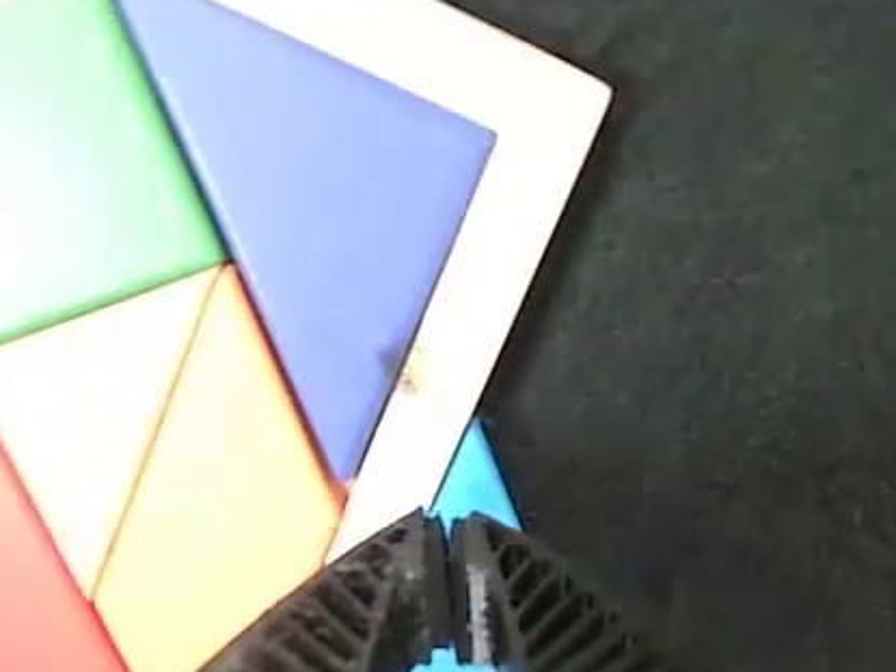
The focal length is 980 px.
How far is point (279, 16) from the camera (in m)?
0.12
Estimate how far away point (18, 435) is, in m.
0.13
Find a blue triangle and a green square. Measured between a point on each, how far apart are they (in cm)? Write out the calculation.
Blue triangle: pixel (335, 176), depth ~ 12.2 cm
Green square: pixel (9, 137), depth ~ 11.9 cm
Difference in the image plane ~ 3.9 cm
Depth difference = 12.2 - 11.9 = 0.3 cm
Distance = sqrt(difference in the image plane**2 + depth difference**2) = sqrt(3.9**2 + 0.3**2) = 3.9 cm
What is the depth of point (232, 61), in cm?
11.8
